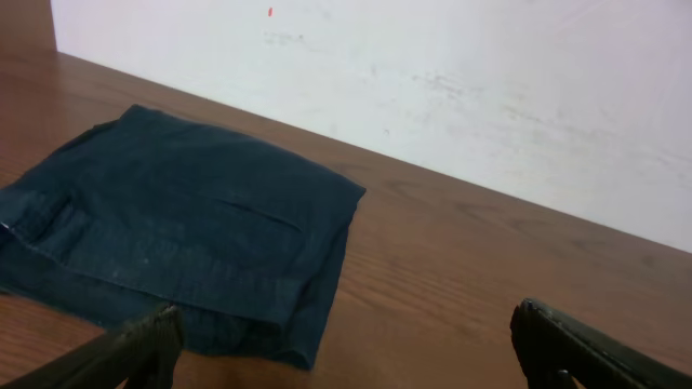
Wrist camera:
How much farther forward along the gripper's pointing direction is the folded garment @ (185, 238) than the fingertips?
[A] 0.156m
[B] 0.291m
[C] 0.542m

[A]

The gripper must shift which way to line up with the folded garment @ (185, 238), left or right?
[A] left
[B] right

[A]

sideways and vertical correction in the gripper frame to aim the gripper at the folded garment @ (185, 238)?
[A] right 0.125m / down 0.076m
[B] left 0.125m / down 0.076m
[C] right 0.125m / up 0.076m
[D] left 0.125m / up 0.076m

[B]

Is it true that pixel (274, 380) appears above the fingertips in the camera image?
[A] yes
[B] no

[B]

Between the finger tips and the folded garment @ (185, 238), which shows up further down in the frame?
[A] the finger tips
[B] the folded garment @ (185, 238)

[A]

